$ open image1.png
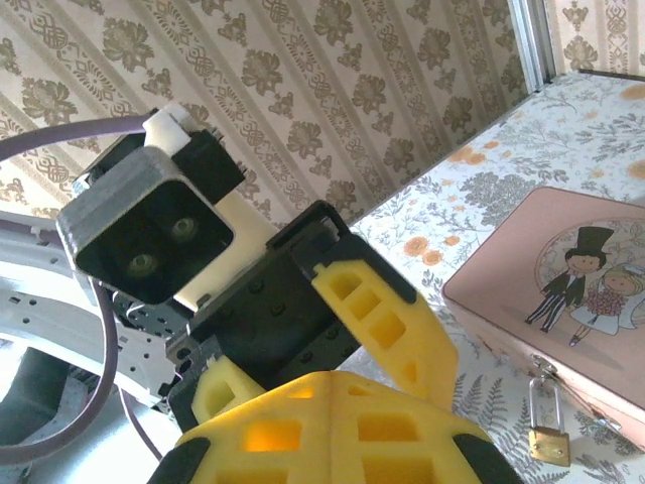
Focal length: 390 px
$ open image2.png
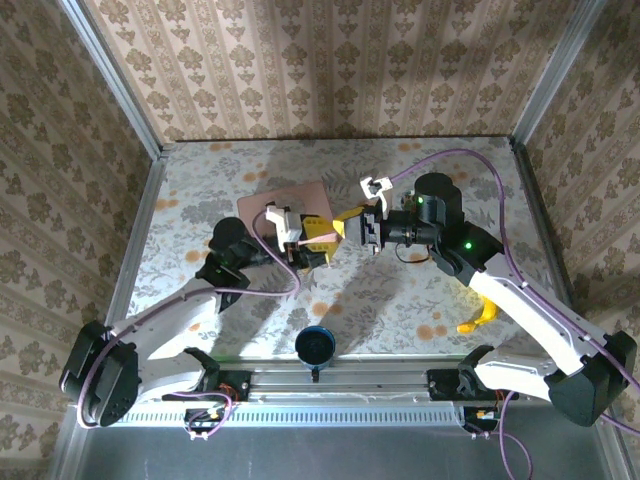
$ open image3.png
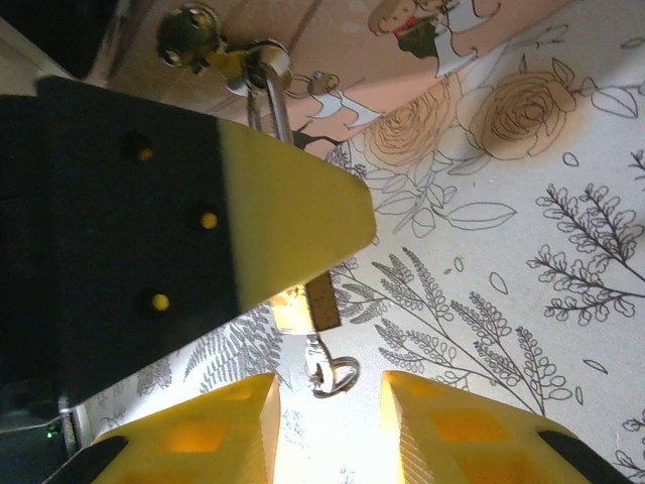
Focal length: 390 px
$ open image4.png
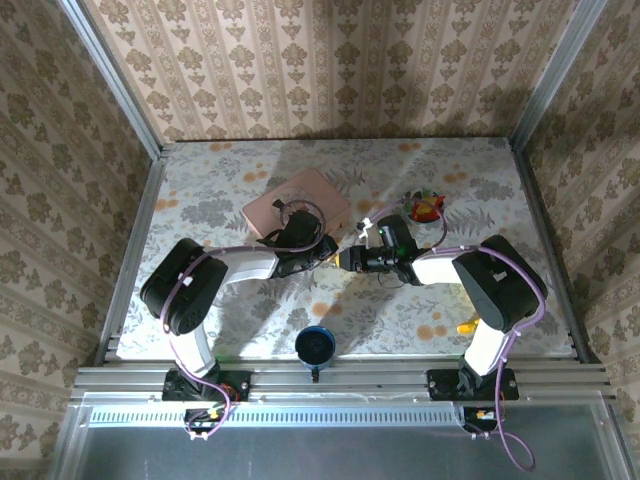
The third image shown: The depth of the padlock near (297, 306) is ninety-six millimetres.
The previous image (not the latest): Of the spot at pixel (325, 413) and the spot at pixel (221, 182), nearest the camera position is the spot at pixel (221, 182).
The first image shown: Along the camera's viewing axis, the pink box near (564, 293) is three hundred forty-four millimetres out.
